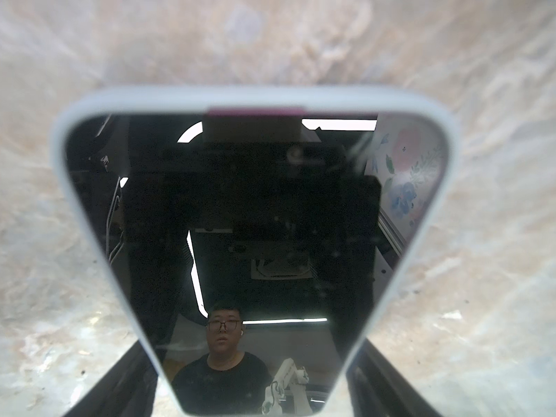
the spot at pixel (403, 335) depth value = 10 centimeters
the spot at pixel (482, 211) depth value = 7 centimeters
the spot at pixel (497, 278) depth value = 9 centimeters
the spot at pixel (389, 297) depth value = 9 centimeters
the spot at pixel (416, 293) depth value = 9 centimeters
the spot at pixel (506, 301) depth value = 10 centimeters
